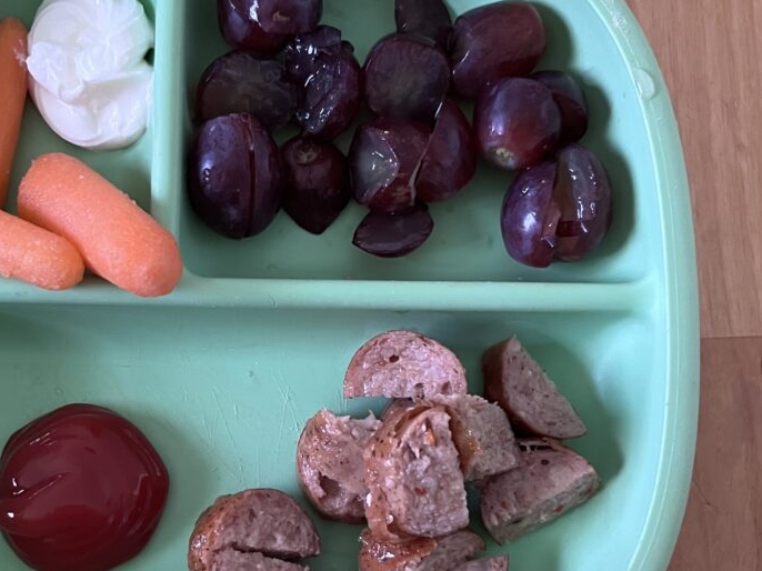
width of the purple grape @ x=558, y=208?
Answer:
Around 2.2 cm, I'd say.
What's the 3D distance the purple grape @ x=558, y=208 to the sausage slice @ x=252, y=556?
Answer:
~9.5 cm
